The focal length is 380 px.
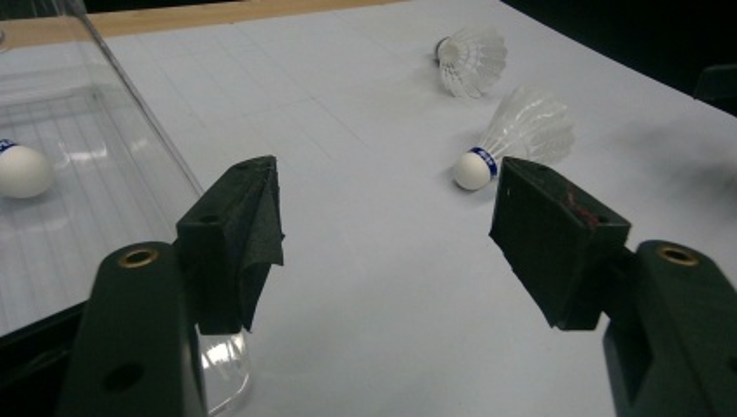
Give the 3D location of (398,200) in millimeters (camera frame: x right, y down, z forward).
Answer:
(19, -5, 244)

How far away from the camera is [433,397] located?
0.163m

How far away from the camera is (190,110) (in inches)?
10.66

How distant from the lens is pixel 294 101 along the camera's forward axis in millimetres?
301

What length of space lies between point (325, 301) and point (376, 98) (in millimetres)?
200

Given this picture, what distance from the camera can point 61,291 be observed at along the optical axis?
167 mm

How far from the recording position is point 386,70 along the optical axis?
1.189 feet

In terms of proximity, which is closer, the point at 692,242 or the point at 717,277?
the point at 717,277

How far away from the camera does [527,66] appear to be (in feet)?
1.390

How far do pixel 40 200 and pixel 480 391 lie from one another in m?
0.241

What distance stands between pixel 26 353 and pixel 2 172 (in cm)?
16.9

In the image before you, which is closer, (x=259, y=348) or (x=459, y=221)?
(x=259, y=348)

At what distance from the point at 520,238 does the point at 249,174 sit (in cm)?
7.1

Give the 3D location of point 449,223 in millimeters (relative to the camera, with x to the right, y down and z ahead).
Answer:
(50, 9, 237)

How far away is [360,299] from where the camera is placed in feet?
0.623

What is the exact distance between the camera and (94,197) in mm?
205

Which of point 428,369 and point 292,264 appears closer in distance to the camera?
point 428,369
